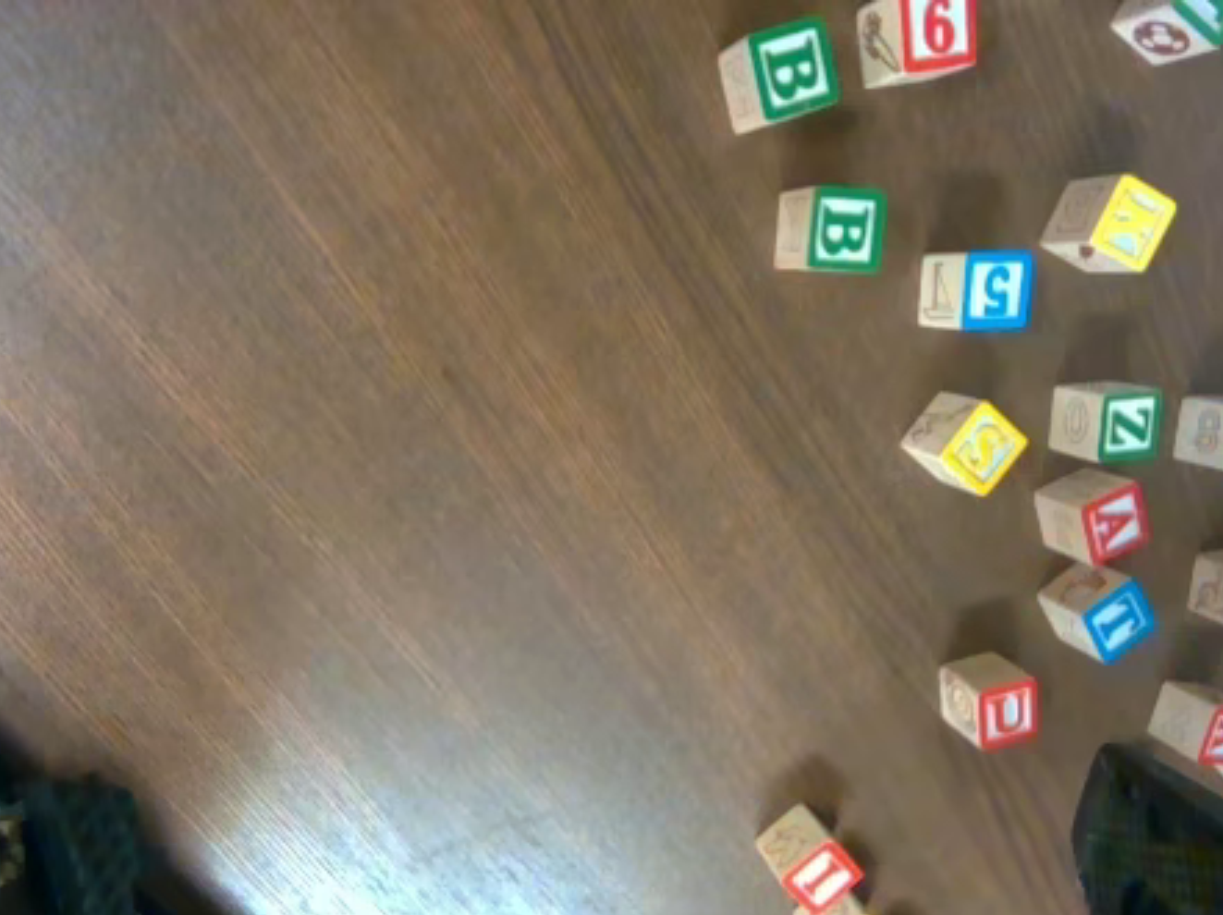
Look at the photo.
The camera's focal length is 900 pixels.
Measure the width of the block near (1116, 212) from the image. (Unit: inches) 1.6 inches.
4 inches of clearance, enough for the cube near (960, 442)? Yes.
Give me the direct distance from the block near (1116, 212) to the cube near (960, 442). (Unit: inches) 4.3 inches.
